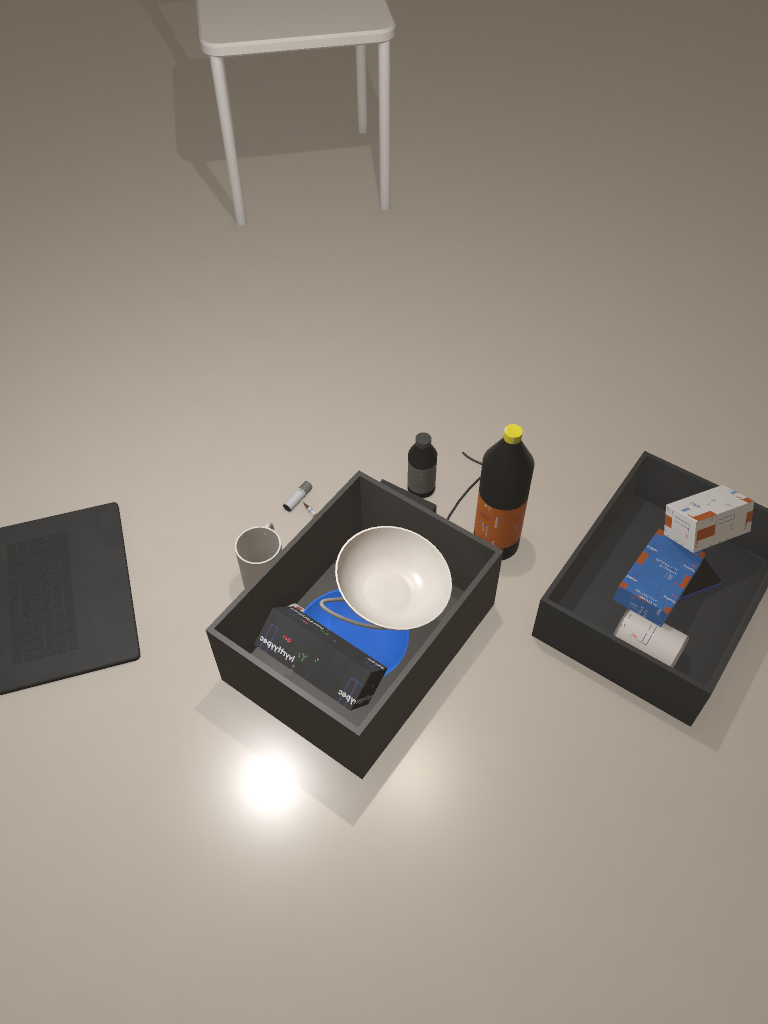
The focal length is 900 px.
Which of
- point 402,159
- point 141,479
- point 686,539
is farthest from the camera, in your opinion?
point 402,159

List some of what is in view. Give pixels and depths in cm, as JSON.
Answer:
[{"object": "bottle", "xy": [504, 491], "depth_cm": 151.6}, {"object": "bowl", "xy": [393, 578], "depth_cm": 150.8}]

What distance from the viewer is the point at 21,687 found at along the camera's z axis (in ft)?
4.977

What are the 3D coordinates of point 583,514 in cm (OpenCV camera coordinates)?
(38.9, 0.5, 174.5)

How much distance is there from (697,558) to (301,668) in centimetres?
72.2

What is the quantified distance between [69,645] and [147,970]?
0.554 meters

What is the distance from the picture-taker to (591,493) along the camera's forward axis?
1.777 meters

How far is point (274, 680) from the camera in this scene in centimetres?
135.8

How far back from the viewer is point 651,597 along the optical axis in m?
1.495

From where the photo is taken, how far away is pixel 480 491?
1570mm

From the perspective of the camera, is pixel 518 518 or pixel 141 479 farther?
pixel 141 479

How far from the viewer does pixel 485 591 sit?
151.8 cm

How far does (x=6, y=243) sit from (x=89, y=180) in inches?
12.62

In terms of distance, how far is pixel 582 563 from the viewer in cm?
163.4

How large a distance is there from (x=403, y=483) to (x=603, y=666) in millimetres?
540

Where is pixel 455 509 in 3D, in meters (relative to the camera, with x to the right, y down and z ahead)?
(0.140, -0.005, 1.754)

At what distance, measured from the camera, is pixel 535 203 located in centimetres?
237.3

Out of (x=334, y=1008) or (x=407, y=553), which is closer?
(x=334, y=1008)
